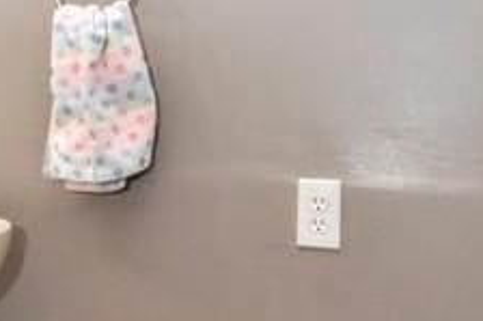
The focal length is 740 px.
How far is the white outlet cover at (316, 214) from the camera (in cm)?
130.0
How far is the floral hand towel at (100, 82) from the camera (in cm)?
132.6
